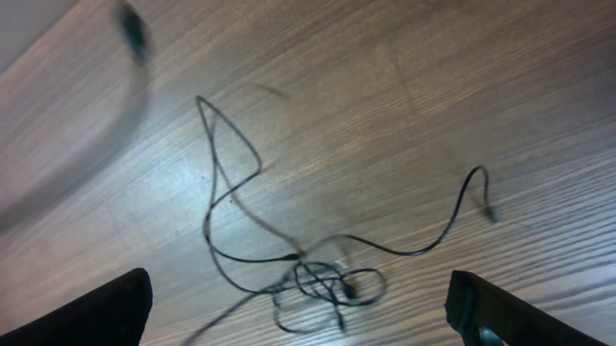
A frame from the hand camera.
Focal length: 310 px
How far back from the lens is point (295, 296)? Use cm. The depth of point (295, 296) is 43.1 cm.
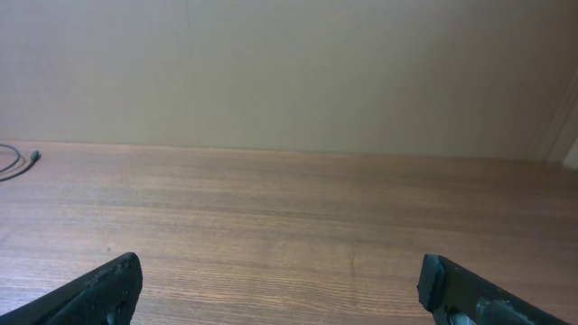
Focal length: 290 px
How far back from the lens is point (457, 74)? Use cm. The depth of point (457, 74) is 54.2 cm.
